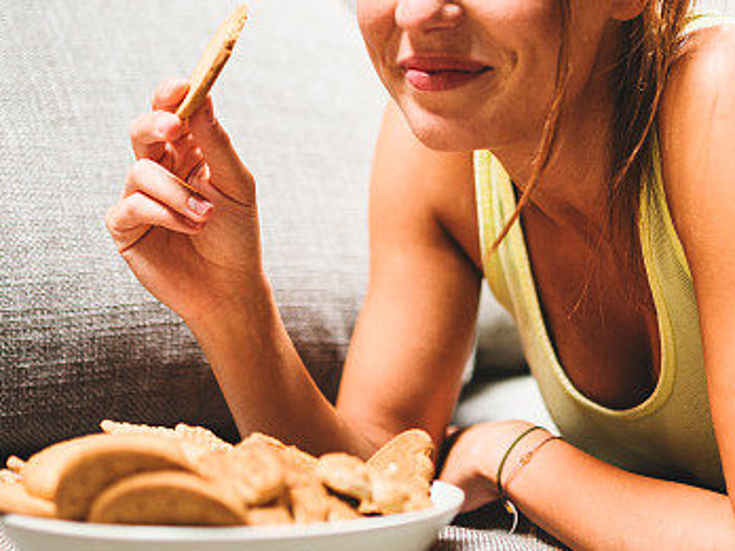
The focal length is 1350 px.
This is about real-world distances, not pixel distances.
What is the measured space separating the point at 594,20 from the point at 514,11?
0.08 m

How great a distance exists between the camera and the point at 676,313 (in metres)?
0.90

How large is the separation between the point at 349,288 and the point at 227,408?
15 centimetres

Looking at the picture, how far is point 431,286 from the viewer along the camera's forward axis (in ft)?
3.64

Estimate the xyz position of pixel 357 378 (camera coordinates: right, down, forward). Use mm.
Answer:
(-7, 84, 1101)

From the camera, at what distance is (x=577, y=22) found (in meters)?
0.81

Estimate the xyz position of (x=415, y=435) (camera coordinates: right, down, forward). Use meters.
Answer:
(0.03, 0.09, 0.80)

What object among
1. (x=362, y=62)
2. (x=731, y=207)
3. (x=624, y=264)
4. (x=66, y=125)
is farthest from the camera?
(x=362, y=62)

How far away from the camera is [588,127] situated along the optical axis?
911 millimetres

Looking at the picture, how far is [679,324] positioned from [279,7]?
0.63m

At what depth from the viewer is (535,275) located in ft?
3.38

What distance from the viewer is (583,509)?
34.9 inches

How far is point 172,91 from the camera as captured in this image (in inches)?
35.2

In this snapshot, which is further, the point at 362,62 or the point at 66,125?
the point at 362,62

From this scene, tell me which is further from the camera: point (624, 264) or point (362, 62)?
point (362, 62)

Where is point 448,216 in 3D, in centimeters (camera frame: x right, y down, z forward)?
(7, -5, 110)

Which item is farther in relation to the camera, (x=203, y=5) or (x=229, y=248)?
(x=203, y=5)

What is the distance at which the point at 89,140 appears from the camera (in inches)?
45.1

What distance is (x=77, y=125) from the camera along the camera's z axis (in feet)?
3.76

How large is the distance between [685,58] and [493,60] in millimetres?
151

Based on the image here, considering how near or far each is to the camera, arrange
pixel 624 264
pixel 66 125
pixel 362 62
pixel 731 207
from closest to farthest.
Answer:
pixel 731 207 → pixel 624 264 → pixel 66 125 → pixel 362 62

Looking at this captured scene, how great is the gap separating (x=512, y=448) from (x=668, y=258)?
0.19 m

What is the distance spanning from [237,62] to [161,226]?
0.38 metres
